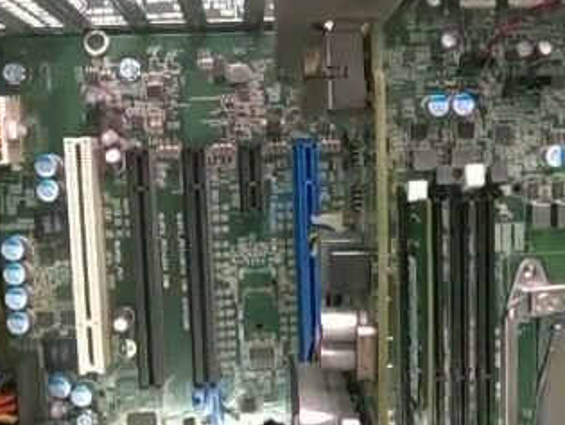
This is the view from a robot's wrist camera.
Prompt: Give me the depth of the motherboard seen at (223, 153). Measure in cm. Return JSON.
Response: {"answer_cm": 26.6}

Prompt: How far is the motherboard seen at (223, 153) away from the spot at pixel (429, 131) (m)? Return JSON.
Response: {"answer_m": 0.079}

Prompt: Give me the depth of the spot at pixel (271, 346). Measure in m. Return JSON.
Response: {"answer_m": 0.271}

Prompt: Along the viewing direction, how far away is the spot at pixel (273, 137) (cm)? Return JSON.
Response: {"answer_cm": 26.7}

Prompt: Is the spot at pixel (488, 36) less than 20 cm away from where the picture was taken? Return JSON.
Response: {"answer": false}

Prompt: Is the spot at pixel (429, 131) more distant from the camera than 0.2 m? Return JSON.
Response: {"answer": true}

